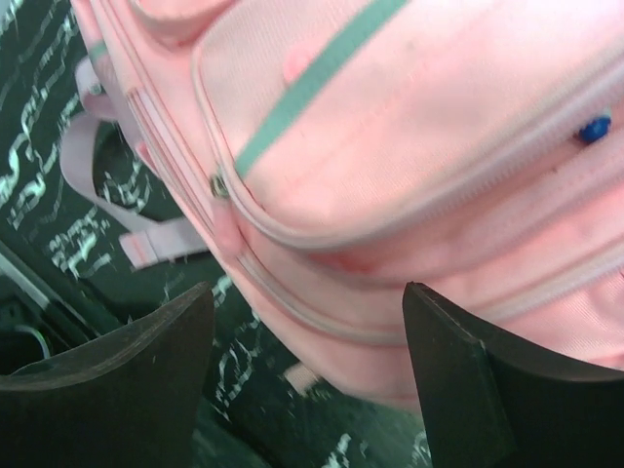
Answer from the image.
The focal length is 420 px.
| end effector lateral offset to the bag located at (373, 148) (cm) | 1.9 to the right |
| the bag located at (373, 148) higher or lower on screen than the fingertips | higher |
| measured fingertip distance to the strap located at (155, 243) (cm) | 20.9 |
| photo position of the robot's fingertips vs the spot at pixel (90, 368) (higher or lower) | higher |
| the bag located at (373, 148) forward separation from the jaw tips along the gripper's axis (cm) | 1.9 |
